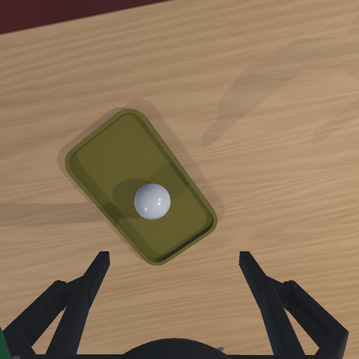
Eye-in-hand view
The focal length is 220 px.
1. the ball seen at <152, 201> or point <88, 256> nearer to camera
Reply in plain English.
The ball seen at <152, 201> is closer to the camera.
2. Which is closest to the camera between point <2, 326> and the tray seen at <130, 167>? Reply in plain English.
That would be the tray seen at <130, 167>.
3. The tray seen at <130, 167> to point <222, 163>, how far? Reply in plain English.
Around 10.7 centimetres.
4. What distance separates point <222, 163> from the camera? Reply in plain English.
Maybe 26.1 centimetres.
5. How far from the camera would you say point <77, 276> is? Reply in plain English.
Its depth is about 28.3 centimetres.
